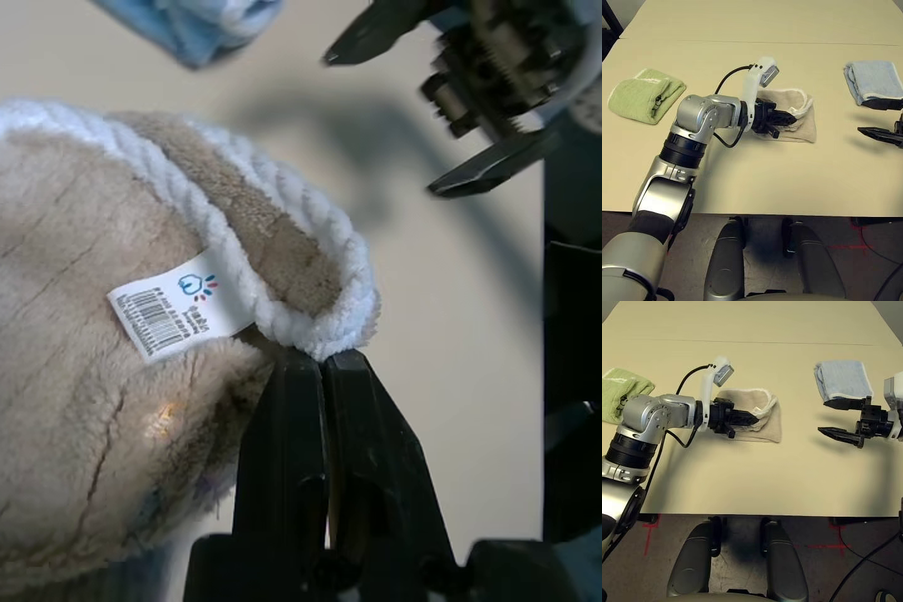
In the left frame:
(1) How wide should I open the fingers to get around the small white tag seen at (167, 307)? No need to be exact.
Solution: 3 centimetres
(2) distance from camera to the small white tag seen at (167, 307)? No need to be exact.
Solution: 13 centimetres
